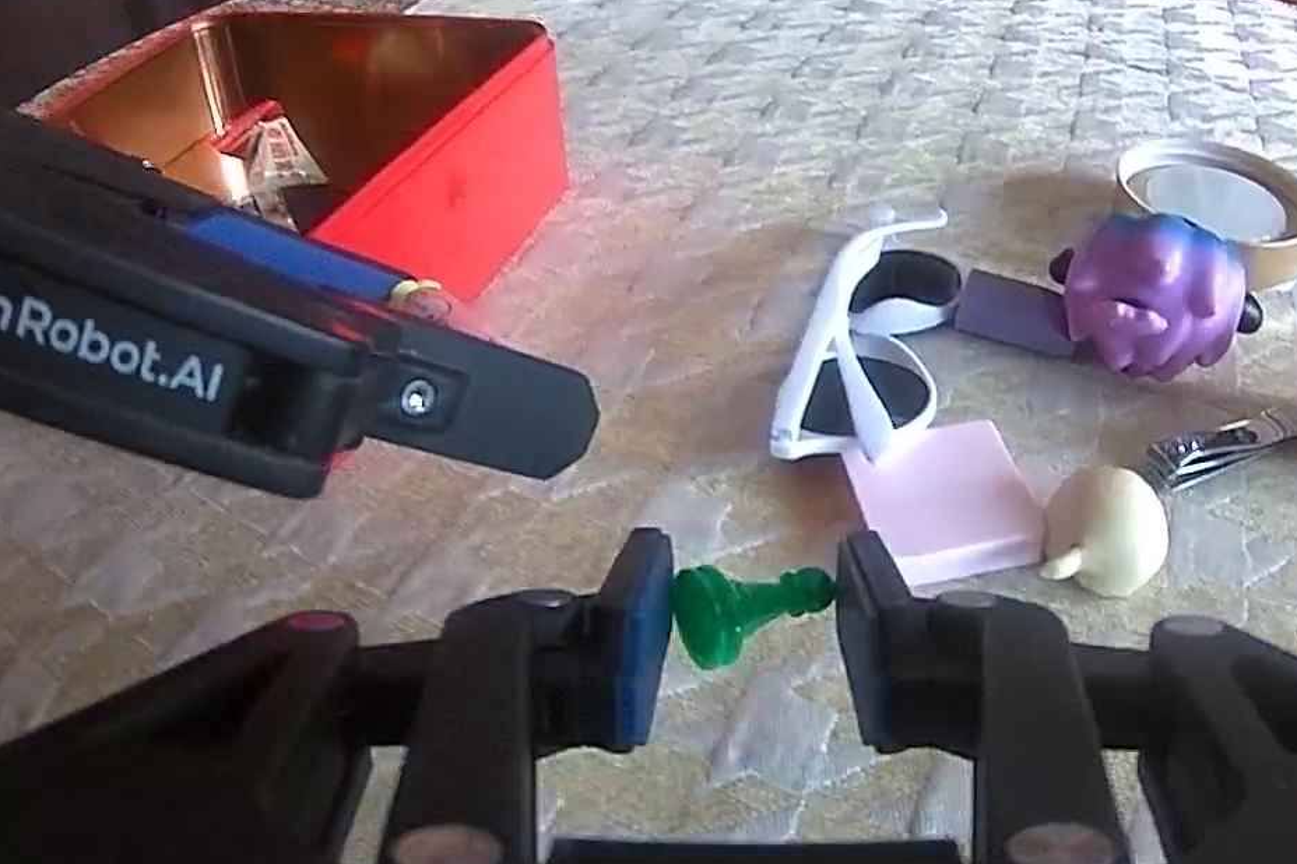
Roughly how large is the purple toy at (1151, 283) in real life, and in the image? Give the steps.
Physical size ≈ 4.6 cm
Endpoints: (1128, 213), (1181, 371)
Size in the image = √((1181 − 1128)² + (371 − 213)²) = 167 px
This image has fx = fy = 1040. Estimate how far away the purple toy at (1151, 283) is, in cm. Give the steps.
Depth = focal length × physical size ÷ size in the image = 1040 × 4.6 ÷ 167 = 28.6 cm
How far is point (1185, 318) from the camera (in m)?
0.27
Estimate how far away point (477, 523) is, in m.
0.25
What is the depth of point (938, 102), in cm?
44.9
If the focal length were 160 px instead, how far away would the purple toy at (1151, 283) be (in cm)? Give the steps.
Depth = focal length × physical size ÷ size in the image = 160 × 4.6 ÷ 167 = 4.4 cm
